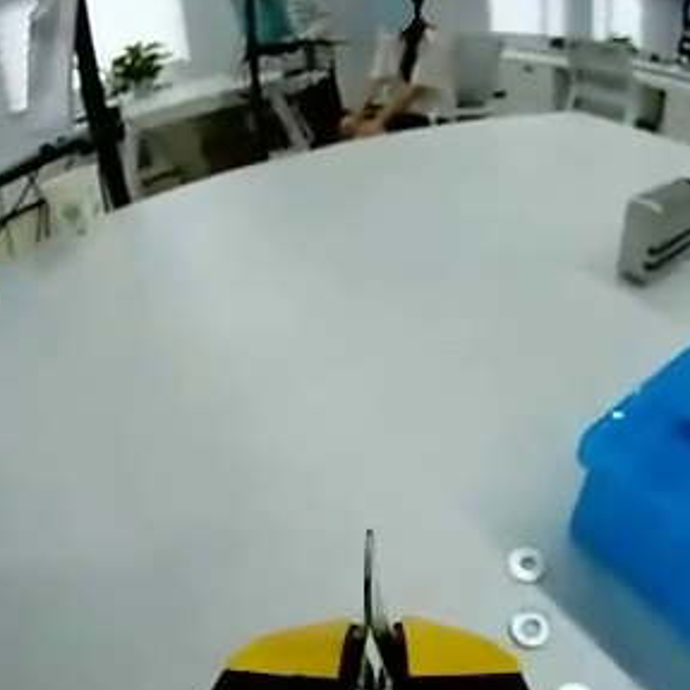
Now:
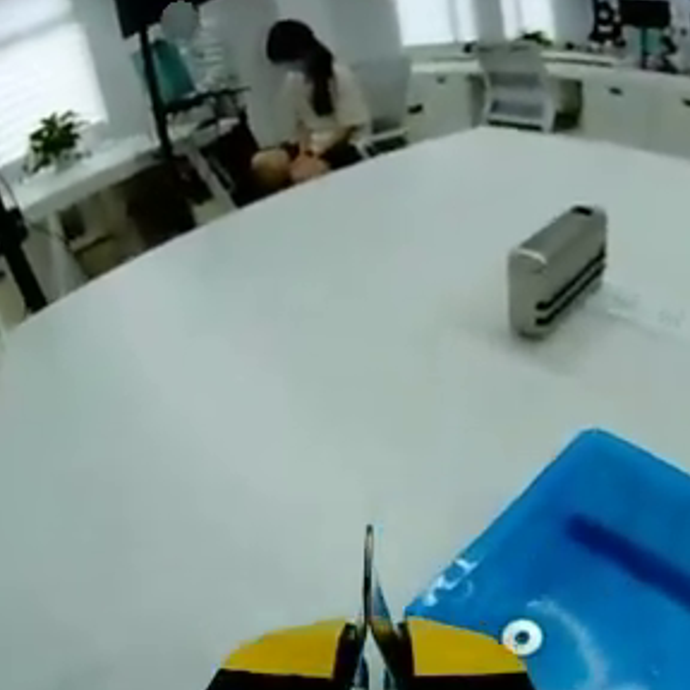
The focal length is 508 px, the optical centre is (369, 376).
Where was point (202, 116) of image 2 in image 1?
[292, 64]
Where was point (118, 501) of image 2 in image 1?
[234, 359]
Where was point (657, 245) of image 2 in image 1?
out of view
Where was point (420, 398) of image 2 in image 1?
[539, 310]
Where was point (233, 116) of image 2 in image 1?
[323, 69]
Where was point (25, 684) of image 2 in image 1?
[105, 524]
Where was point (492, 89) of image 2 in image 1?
[577, 85]
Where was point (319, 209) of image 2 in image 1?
[426, 153]
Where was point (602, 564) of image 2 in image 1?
out of view
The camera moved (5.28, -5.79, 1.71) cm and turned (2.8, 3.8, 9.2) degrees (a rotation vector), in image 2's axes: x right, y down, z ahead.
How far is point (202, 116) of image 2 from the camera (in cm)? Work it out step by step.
Same point in image 1: (292, 64)
Lens distortion: too large to triangulate
Depth by eye ≈ 201.6 cm
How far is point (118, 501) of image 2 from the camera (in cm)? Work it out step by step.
Same point in image 1: (234, 359)
Lens distortion: too large to triangulate
Depth by eye ≈ 27.8 cm
